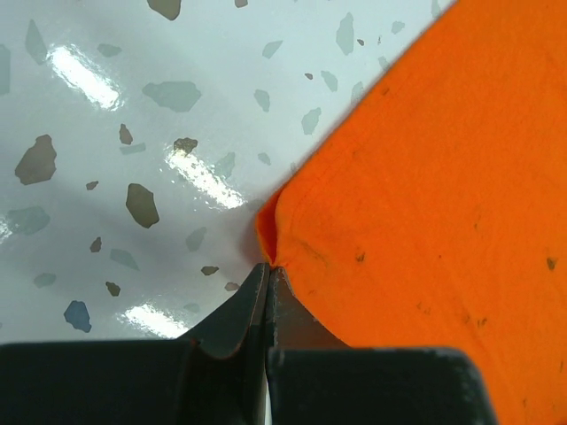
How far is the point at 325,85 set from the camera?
194mm

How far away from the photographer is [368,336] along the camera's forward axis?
234mm

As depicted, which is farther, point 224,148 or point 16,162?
point 224,148

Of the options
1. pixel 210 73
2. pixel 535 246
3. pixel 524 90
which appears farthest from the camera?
pixel 535 246

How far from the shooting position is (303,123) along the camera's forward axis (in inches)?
7.52

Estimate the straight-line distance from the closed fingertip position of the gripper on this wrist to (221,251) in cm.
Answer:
4.2

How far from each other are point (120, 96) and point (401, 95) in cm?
16.4

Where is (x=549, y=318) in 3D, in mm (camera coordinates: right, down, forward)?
(243, 96, 319)

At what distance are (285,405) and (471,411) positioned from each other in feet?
0.054

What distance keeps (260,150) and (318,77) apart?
5.4cm

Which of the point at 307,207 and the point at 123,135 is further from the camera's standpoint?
the point at 307,207

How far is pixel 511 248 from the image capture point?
28.1 centimetres

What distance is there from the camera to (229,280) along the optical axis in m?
0.184

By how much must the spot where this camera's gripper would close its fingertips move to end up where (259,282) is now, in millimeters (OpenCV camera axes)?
(-2, -1, -29)

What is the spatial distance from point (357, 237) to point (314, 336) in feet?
0.485

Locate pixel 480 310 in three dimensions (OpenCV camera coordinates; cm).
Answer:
(15.5, 7.7, 27.8)

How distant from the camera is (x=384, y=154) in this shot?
219 millimetres

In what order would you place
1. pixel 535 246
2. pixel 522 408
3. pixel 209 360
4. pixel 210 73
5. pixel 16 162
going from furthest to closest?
pixel 522 408 > pixel 535 246 > pixel 210 73 > pixel 16 162 > pixel 209 360

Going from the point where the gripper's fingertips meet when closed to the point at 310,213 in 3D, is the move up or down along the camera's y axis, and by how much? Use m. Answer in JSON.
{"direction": "up", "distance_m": 0.025}

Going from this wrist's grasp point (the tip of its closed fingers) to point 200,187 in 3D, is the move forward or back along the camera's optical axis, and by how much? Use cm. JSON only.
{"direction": "forward", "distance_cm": 2.1}

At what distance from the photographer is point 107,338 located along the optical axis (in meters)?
0.159

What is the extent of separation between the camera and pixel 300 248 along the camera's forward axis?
0.201 m

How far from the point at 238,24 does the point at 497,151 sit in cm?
20.8

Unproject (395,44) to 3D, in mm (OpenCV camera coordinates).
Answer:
(66, -107, 214)

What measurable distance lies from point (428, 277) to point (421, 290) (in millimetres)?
11

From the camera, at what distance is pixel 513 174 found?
268mm

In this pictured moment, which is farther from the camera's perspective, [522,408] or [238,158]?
[522,408]
